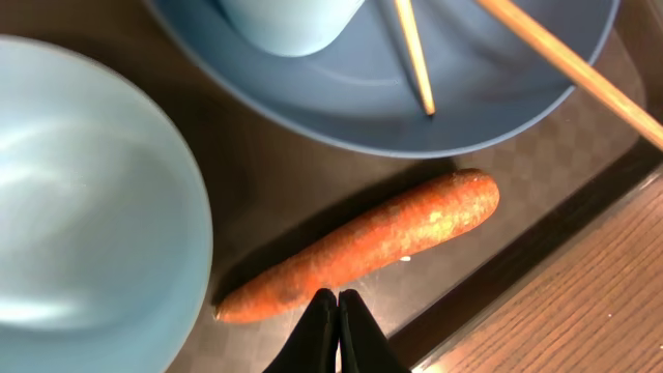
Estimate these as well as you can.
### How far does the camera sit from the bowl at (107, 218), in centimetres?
13.9 cm

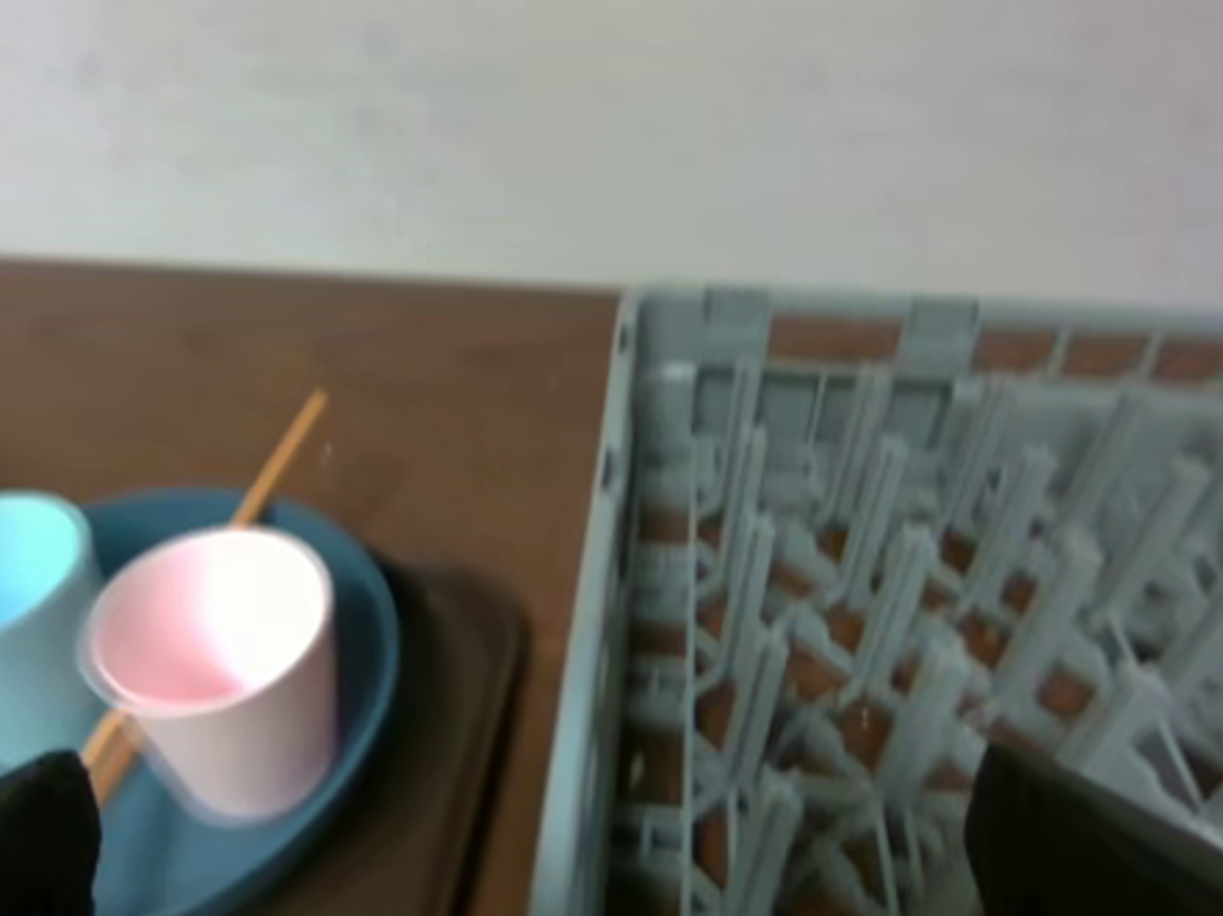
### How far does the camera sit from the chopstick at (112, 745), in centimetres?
31.7 cm

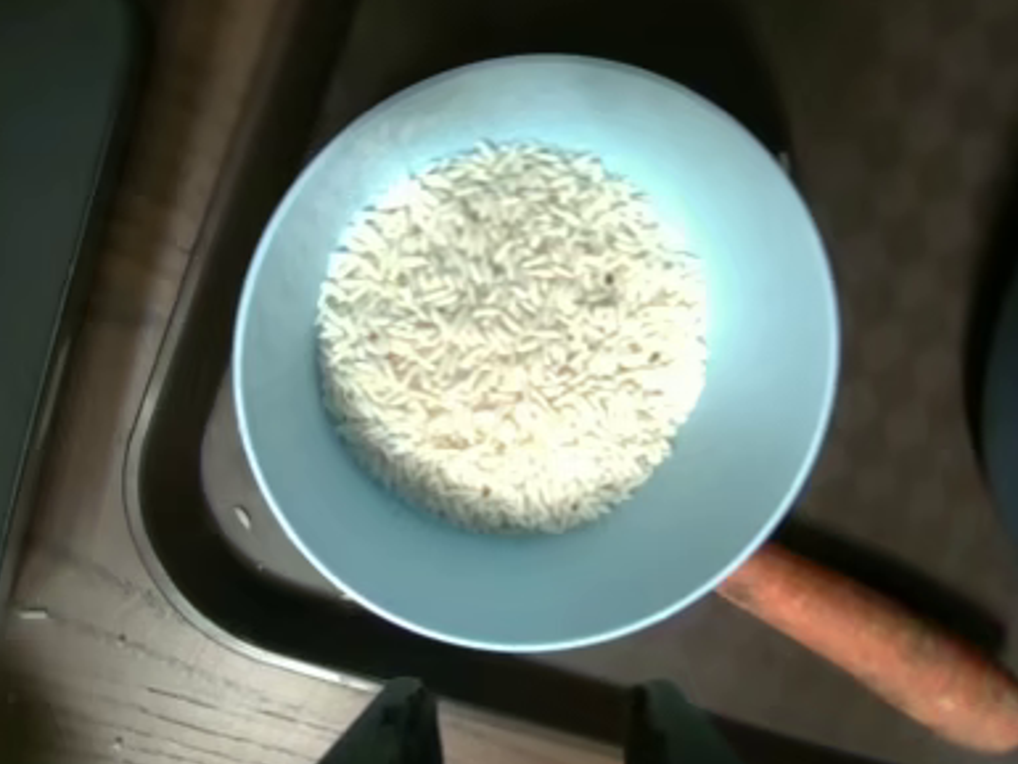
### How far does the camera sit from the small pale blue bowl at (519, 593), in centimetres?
19.7 cm

